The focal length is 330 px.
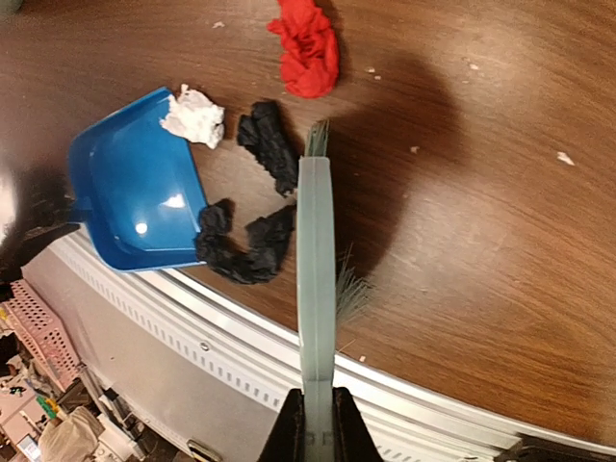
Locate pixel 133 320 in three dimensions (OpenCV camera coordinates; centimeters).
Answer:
(-21.8, 11.2, 34.6)

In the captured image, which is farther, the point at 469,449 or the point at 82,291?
the point at 82,291

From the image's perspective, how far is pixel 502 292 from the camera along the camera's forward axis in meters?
0.162

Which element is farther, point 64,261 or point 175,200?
point 64,261

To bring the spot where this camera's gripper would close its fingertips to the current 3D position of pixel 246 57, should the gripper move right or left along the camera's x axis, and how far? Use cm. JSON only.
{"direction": "left", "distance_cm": 3.8}

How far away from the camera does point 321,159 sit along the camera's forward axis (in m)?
0.105

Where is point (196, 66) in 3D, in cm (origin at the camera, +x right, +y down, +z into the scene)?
(-7.1, -10.0, 17.6)

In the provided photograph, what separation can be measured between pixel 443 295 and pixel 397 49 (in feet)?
0.444

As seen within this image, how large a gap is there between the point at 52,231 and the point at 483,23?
0.304 m

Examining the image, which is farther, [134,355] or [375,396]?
[134,355]

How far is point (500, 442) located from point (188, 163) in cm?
34.9

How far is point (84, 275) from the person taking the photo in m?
0.364

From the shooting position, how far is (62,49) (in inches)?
8.60

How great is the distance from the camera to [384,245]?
180mm

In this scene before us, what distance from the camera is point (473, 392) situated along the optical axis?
0.655ft

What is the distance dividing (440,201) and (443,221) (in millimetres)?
11

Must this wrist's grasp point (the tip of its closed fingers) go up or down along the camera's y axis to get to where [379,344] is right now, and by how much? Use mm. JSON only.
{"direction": "down", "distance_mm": 24}

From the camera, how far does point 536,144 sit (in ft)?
0.409

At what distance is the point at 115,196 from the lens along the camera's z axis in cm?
23.5

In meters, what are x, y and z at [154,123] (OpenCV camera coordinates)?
(-0.111, -0.074, 0.202)

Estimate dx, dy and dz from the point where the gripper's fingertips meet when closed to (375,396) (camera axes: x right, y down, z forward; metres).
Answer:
(0.049, 0.080, 0.145)

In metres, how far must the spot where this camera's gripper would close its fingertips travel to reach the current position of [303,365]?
0.022

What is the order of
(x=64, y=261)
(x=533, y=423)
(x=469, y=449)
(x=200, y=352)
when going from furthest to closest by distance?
(x=64, y=261) > (x=200, y=352) > (x=469, y=449) > (x=533, y=423)

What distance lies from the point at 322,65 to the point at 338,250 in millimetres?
104

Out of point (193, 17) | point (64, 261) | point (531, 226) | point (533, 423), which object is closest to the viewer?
point (531, 226)

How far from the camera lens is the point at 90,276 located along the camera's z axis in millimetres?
355

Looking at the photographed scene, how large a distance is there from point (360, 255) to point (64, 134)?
31.8 centimetres
